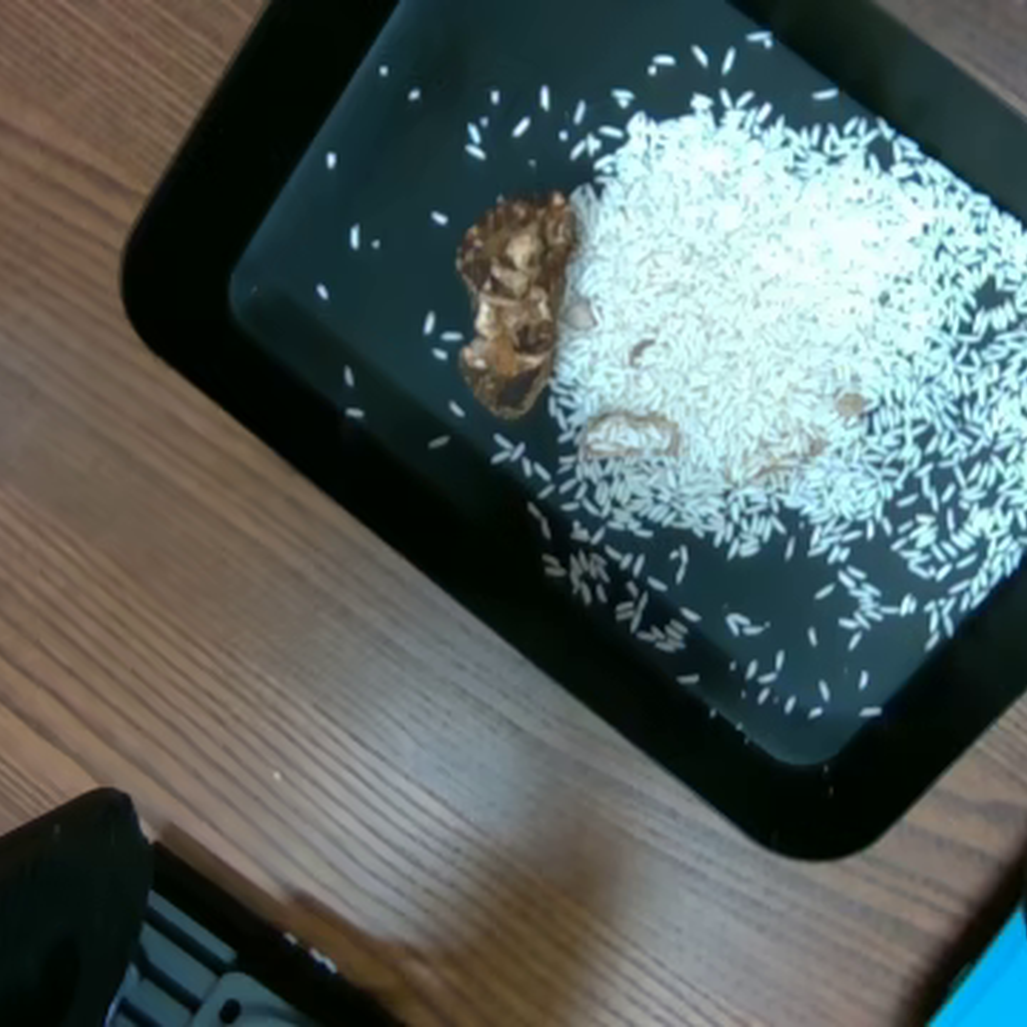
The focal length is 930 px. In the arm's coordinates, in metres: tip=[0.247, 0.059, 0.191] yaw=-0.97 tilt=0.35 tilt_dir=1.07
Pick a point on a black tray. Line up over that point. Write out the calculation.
Black tray: pixel (811, 783)
Spot straight below the gripper: (690, 534)
Offset right in the picture ≈ 0.040 m
Offset up in the picture ≈ -0.076 m
Picture right, in the arm's axes = (cos(yaw), sin(yaw)) = (cos(-0.97), sin(-0.97)) = (0.565, -0.825)
Picture up, in the arm's axes = (-sin(yaw), cos(yaw)) = (0.825, 0.565)
Move = offset right · picture right + offset up · picture up = 0.040 · (0.565, -0.825) + (-0.076) · (0.825, 0.565) = (-0.040, -0.076) m
Goal = tip + move = (0.247, 0.059) + (-0.040, -0.076) = (0.207, -0.017) m
Distance to move = √((-0.040)² + (-0.076)²) = 0.086 m
Lined up before the move (within 0.02 m)? 0.086 ≥ 0.02, so no
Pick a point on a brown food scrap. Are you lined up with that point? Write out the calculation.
Brown food scrap: pixel (520, 241)
Spot straight below the gripper: (690, 534)
Offset right in the picture ≈ -0.047 m
Offset up in the picture ≈ 0.084 m
Picture right, in the arm's axes = (cos(yaw), sin(yaw)) = (cos(-0.97), sin(-0.97)) = (0.565, -0.825)
Picture up, in the arm's axes = (-sin(yaw), cos(yaw)) = (0.825, 0.565)
Move = offset right · picture right + offset up · picture up = -0.047 · (0.565, -0.825) + 0.084 · (0.825, 0.565) = (0.043, 0.086) m
Goal = tip + move = (0.247, 0.059) + (0.043, 0.086) = (0.290, 0.145) m
Distance to move = √(0.043² + 0.086²) = 0.096 m
Lined up (within 0.02 m)? 0.096 ≥ 0.02, so no
